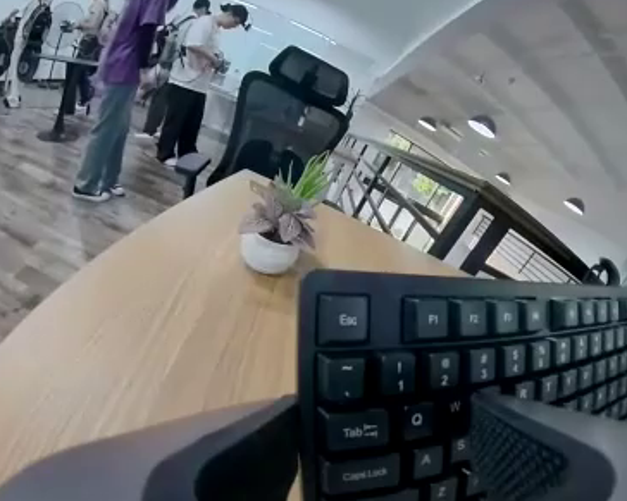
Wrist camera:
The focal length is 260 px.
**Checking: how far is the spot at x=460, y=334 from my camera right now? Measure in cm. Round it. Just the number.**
9

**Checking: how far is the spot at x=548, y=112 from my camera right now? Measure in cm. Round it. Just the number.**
332

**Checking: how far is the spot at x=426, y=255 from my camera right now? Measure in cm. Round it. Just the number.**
63

